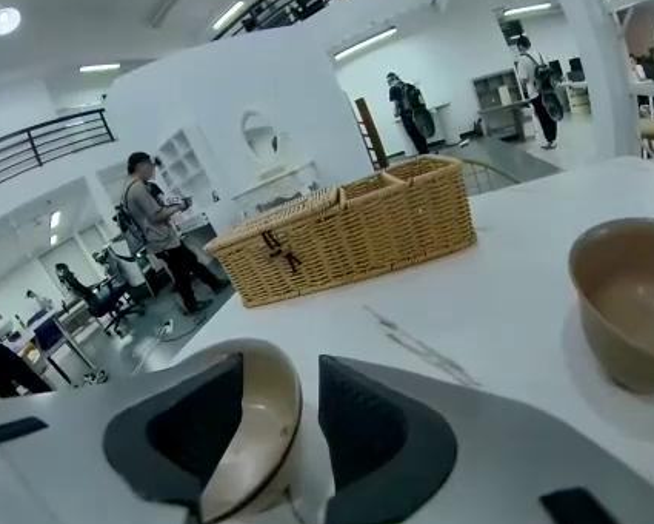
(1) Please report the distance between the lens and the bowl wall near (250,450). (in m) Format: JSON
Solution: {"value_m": 0.13}
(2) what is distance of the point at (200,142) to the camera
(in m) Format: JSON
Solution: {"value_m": 2.51}
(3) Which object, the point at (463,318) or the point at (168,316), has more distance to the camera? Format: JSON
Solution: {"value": "point at (168,316)"}
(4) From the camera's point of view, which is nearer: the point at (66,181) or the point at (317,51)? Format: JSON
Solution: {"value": "point at (317,51)"}
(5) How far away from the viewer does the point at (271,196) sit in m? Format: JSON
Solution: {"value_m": 2.35}
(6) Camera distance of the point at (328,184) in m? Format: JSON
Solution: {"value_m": 2.52}
